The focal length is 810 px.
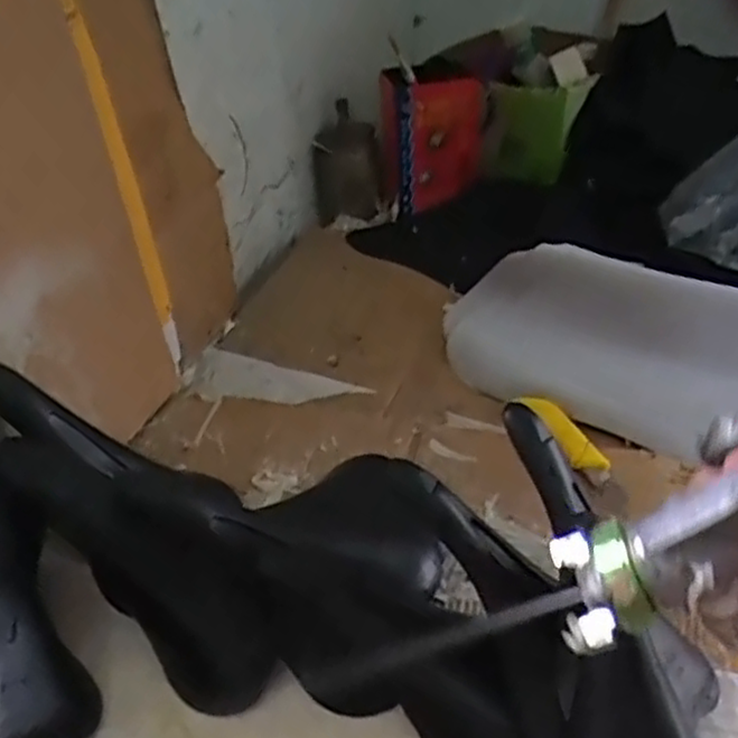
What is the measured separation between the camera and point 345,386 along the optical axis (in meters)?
0.870

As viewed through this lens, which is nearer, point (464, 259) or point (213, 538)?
point (213, 538)

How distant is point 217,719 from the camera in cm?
59.4

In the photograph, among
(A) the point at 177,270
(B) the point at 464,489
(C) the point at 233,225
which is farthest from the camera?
(C) the point at 233,225

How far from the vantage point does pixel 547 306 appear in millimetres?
888

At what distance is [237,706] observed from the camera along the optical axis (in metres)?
0.598

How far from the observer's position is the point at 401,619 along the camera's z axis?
587 mm

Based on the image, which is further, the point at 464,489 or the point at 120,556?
the point at 464,489

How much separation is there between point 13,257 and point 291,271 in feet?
1.505

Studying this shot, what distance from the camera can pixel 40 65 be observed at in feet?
2.086

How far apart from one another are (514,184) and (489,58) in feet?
0.547

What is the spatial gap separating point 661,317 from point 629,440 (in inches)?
5.68

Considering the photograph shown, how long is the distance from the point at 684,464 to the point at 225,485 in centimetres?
42.9

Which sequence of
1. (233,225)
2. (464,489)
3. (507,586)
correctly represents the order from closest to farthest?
(507,586)
(464,489)
(233,225)

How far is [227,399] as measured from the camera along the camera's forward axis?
864 mm

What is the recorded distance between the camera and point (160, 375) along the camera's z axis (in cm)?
83.6

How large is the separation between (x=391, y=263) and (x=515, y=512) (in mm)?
434

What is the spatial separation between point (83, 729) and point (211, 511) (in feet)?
0.633

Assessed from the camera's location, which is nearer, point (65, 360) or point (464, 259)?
point (65, 360)

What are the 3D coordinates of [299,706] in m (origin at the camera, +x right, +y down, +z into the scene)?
(-0.052, 0.251, 0.593)

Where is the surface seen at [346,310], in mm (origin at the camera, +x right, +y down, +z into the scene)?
(-27, -69, 975)

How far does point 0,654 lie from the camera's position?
541 mm

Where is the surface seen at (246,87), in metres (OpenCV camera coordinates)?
(-0.141, -0.324, 0.950)
